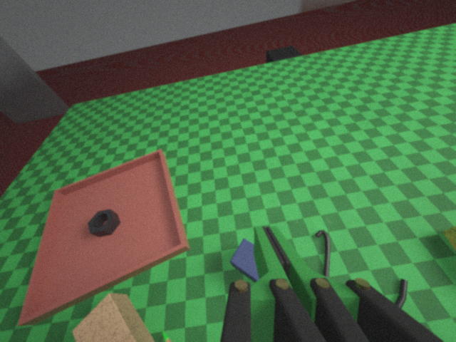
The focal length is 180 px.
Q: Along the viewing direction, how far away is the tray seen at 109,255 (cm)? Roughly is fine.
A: 27 centimeters
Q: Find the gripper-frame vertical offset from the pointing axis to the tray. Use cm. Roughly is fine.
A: down 10 centimeters
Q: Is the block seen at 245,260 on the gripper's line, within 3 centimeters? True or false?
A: false
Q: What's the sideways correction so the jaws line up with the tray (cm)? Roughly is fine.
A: left 21 centimeters
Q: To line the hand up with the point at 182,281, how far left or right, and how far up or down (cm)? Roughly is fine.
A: left 8 centimeters / down 12 centimeters
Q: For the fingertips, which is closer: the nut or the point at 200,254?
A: the point at 200,254
